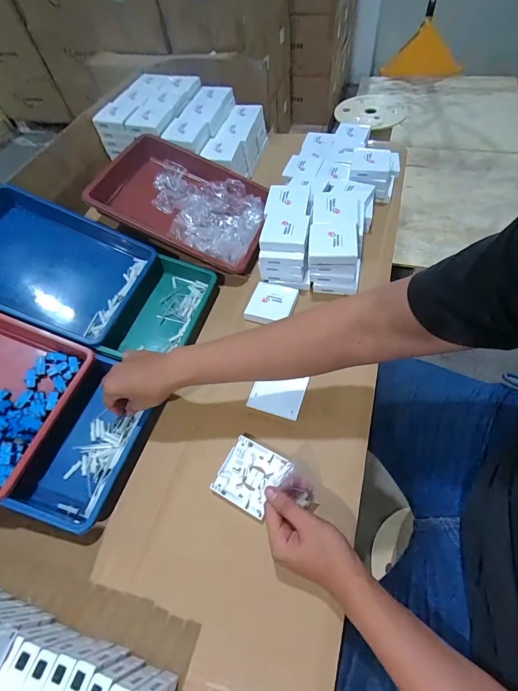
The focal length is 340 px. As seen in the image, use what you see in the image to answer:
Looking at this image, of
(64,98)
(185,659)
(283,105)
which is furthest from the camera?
(64,98)

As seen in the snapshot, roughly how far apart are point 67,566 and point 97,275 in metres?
0.484

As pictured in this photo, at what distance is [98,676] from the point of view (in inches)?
13.89

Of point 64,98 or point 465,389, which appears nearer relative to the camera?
point 465,389

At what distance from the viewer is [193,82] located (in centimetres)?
83.5

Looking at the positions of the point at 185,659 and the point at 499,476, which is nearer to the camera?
the point at 499,476

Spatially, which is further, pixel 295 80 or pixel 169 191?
pixel 295 80

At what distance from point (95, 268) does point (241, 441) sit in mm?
443

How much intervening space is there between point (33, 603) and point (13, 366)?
0.330m

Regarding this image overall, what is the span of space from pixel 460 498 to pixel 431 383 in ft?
0.644

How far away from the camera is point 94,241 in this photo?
0.676 m

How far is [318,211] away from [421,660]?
63.9cm

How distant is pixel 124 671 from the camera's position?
37.5 cm

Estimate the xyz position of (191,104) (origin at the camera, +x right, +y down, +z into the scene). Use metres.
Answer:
(-0.164, -0.594, 0.818)

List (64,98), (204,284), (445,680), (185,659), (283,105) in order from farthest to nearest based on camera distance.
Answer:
(64,98)
(283,105)
(204,284)
(185,659)
(445,680)

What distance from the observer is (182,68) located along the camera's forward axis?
1100mm

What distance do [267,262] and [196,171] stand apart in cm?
33.4

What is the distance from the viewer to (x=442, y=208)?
171.5cm

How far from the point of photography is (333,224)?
0.622 meters

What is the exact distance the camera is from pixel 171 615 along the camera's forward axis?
1.445ft

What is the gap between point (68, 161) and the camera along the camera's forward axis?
75.5 cm

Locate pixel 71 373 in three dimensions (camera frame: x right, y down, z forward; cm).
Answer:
(-30.5, 4.3, 56.9)

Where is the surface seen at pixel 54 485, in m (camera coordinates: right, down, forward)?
(-0.300, 0.205, 0.520)
